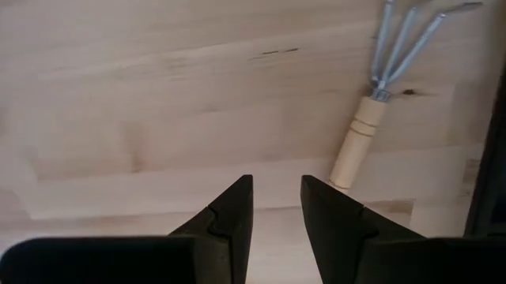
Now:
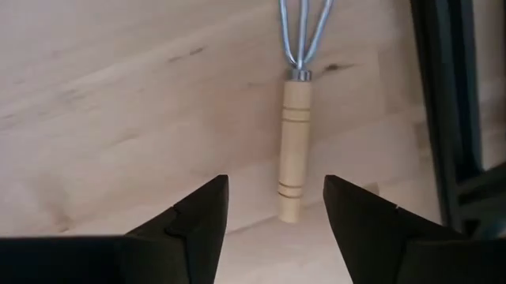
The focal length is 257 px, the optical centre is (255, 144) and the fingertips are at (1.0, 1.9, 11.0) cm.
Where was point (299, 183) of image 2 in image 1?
[347, 186]
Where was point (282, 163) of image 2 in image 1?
[337, 165]
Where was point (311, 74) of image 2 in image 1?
[389, 95]
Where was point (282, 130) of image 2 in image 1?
[346, 137]
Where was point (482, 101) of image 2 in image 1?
out of view
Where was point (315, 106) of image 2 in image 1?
[381, 122]
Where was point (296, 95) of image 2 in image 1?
[369, 112]
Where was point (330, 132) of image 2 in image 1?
[387, 147]
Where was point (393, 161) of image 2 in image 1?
[435, 186]
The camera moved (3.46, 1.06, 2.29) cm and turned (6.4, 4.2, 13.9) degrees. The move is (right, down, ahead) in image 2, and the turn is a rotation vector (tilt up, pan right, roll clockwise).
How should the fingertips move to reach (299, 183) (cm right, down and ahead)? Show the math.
Match in image 1: (347, 186)
Lens distortion: small
With the camera's turn undone = (347, 186) rotated by (-6.4, -4.2, -13.9) degrees = (339, 193)
Shift in x = 339 − 299 = 40 px
Pixels from centre = 339 − 255 = 84 px
Depth = (focal length × move right − pixels from centre × move ahead) / shift = (257 × 3.46 − 84 × 2.29) / 40 = (889.22 − 192.36) / 40 = 696.86 / 40 = 17.4 cm
Right of the camera = (x − centre x) × depth / focal length = (299 − 255) × 17.4 / 257 = 3.0 cm
Down from the camera = (y − centre y) × depth / focal length = (183 − 144) × 17.4 / 257 = 2.6 cm
Offset = (right, down, depth) − fingertips = (3.0, 2.6, 17.4) − (1.0, 1.9, 11.0) = (2.0, 0.7, 6.4) cm
If I closed now, would that point be between the fingertips? no
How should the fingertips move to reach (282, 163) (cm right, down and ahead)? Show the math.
Match in image 1: (337, 165)
Lens distortion: small
With the camera's turn undone = (337, 165) rotated by (-6.4, -4.2, -13.9) degrees = (324, 175)
Shift in x = 324 − 282 = 42 px
Pixels from centre = 324 − 255 = 69 px
Depth = (focal length × move right − pixels from centre × move ahead) / shift = (257 × 3.46 − 69 × 2.29) / 42 = (889.22 − 158.01) / 42 = 731.21 / 42 = 17.4 cm
Right of the camera = (x − centre x) × depth / focal length = (282 − 255) × 17.4 / 257 = 1.8 cm
Down from the camera = (y − centre y) × depth / focal length = (163 − 144) × 17.4 / 257 = 1.3 cm
Offset = (right, down, depth) − fingertips = (1.8, 1.3, 17.4) − (1.0, 1.9, 11.0) = (0.8, -0.6, 6.4) cm
If I closed now, would that point be between the fingertips? no
